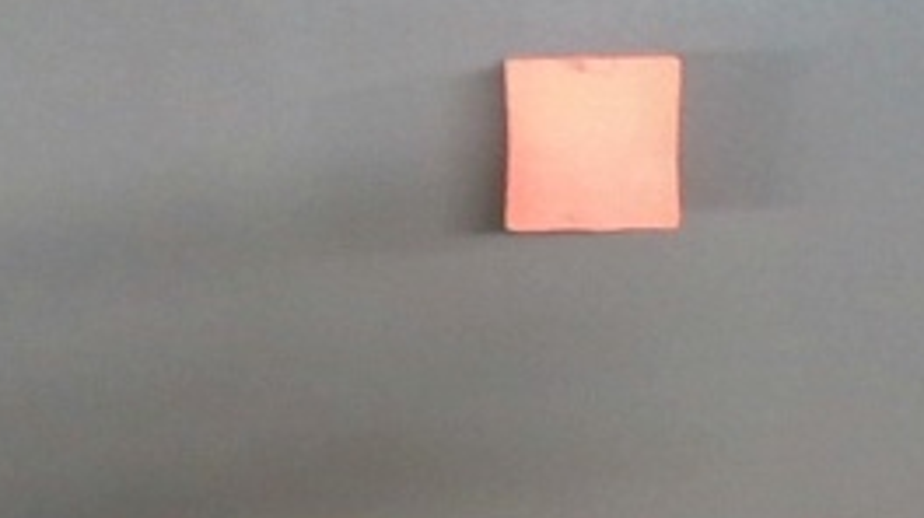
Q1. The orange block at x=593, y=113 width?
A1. I'd put it at 6.0 cm.

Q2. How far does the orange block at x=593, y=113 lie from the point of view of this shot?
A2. The orange block at x=593, y=113 sits about 48.6 cm away.

